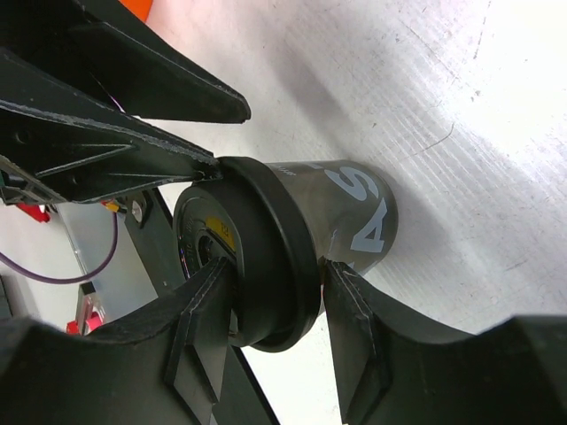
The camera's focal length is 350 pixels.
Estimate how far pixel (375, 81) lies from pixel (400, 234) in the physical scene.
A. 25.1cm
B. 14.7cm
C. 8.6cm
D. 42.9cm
C
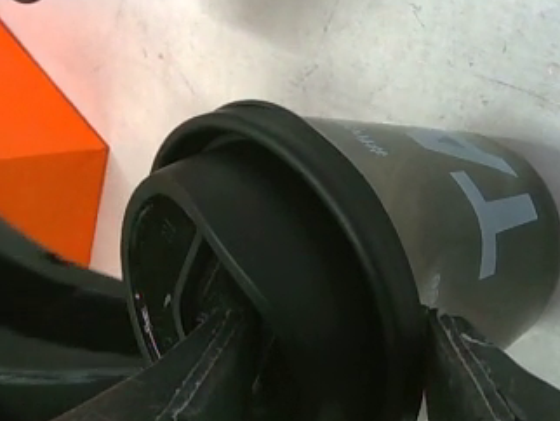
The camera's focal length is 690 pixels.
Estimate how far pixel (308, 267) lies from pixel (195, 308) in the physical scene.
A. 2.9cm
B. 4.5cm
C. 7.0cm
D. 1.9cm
B
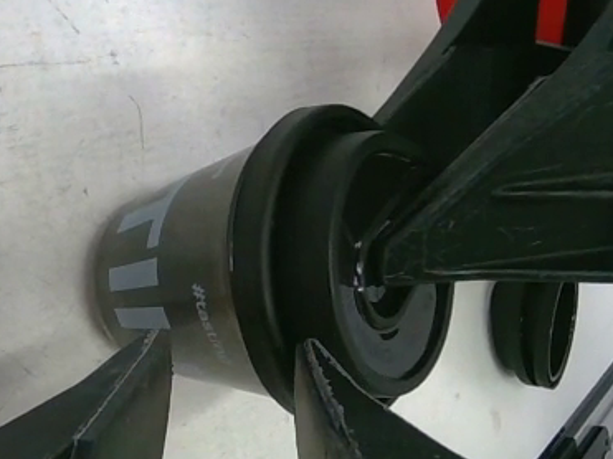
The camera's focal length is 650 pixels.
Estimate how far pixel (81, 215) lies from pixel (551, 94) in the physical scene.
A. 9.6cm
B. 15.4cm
B
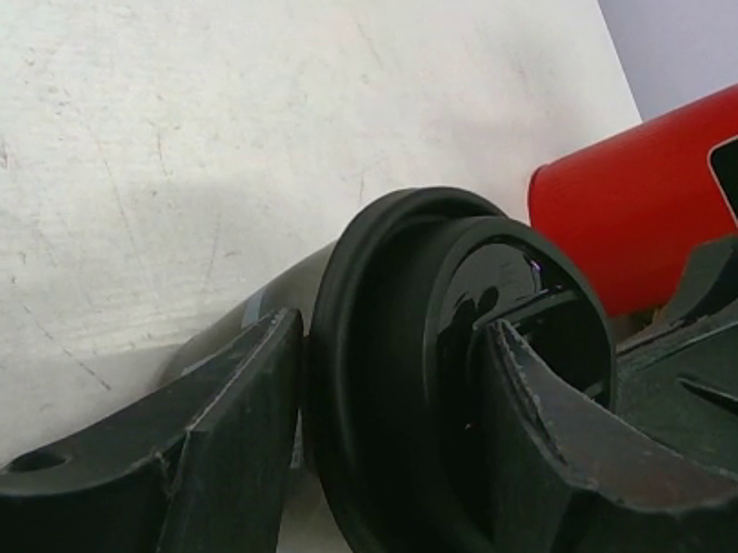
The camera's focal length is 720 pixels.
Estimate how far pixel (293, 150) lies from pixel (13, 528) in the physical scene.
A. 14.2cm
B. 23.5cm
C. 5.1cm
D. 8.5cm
B
